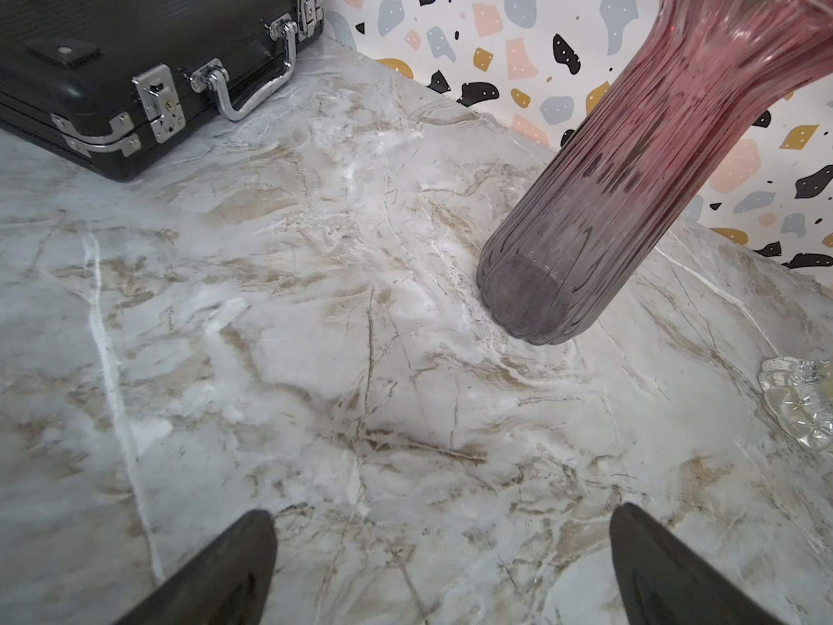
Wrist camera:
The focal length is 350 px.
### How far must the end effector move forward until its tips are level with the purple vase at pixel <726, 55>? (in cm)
10.4

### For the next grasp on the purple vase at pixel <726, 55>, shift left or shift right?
right

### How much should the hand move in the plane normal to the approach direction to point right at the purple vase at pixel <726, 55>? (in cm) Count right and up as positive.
11.1, 11.4

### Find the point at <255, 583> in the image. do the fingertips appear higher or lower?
higher

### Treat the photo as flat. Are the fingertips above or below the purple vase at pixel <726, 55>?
below

